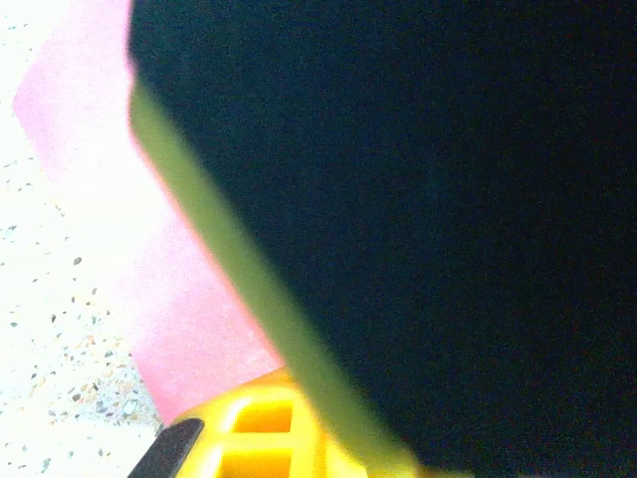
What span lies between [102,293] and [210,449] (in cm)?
11.1

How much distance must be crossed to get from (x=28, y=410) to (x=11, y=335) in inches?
1.18

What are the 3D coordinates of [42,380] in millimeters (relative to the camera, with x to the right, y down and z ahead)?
(-97, 50, 135)

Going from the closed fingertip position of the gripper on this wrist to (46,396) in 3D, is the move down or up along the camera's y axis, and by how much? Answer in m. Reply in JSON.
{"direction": "down", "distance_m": 0.020}

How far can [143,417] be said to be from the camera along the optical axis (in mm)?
127

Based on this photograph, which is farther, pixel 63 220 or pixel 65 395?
pixel 63 220

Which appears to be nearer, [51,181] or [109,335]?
[109,335]

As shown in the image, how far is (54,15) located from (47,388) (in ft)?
0.676

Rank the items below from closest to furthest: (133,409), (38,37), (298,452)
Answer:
(298,452)
(133,409)
(38,37)

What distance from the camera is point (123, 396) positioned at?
130 millimetres

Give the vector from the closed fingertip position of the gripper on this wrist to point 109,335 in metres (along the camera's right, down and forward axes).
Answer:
(-0.077, 0.001, 0.046)

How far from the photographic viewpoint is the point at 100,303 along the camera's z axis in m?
0.145

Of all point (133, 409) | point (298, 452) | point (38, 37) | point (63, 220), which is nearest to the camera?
point (298, 452)

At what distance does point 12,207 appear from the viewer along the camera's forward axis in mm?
167

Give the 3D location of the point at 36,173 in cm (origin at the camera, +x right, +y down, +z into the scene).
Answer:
(-12.7, -2.9, 17.3)

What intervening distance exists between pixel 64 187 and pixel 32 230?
2.2cm

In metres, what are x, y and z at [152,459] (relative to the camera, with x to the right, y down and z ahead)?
(-0.024, 0.032, 0.055)

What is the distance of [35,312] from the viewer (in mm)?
146

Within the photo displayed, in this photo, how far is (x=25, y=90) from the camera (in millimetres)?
190

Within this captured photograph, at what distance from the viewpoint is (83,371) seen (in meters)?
0.135

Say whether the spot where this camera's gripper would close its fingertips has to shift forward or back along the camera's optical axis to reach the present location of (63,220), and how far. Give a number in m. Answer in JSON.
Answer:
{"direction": "forward", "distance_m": 0.068}

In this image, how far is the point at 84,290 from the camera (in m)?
0.147

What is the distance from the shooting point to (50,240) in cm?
15.8

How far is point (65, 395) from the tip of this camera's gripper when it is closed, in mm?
99

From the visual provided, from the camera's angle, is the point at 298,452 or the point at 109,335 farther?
the point at 109,335

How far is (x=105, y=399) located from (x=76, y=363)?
18mm

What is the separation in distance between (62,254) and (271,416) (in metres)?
0.128
